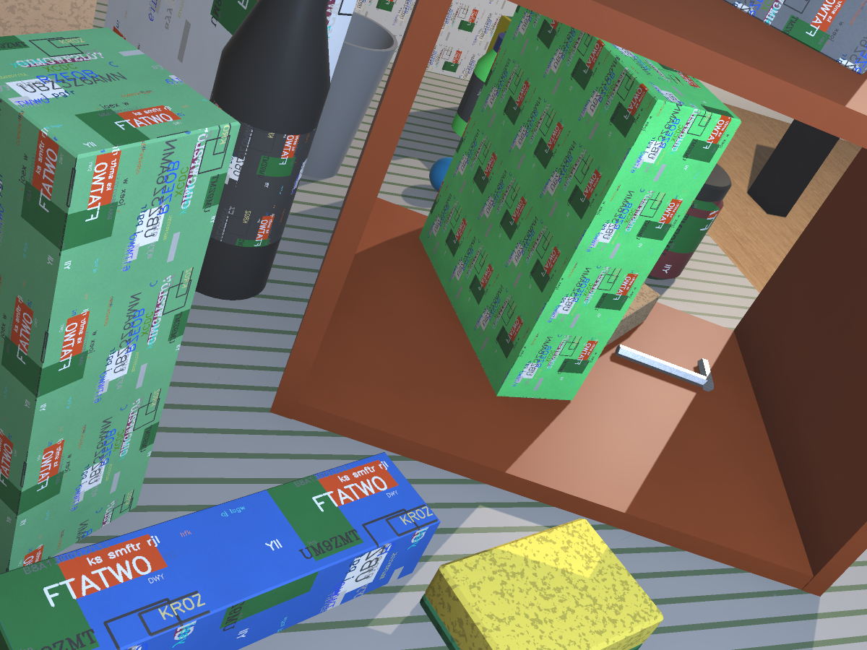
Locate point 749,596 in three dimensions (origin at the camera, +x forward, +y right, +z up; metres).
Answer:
(0.525, 0.177, -0.152)

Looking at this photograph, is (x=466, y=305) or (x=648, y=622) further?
(x=466, y=305)

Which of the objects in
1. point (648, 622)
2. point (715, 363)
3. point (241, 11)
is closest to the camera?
point (648, 622)

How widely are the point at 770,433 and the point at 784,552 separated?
0.11 meters

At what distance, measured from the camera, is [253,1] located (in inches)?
22.60

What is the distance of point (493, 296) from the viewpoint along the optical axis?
575 millimetres

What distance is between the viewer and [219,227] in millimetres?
531

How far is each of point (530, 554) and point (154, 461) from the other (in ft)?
0.61

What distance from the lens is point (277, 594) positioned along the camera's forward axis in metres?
0.37

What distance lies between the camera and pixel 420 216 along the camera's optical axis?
0.70 meters

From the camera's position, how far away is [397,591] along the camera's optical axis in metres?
0.44

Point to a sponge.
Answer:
(541, 596)

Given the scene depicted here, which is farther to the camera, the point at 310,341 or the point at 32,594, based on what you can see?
the point at 310,341

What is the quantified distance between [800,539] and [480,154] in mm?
308

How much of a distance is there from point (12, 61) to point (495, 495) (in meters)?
0.33

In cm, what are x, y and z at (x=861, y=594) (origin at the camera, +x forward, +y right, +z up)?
(56.3, 25.7, -16.2)

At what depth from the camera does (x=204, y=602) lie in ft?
1.15

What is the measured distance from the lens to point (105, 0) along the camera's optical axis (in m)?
0.83

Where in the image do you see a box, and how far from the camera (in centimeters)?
(566,198), 51.5 centimeters
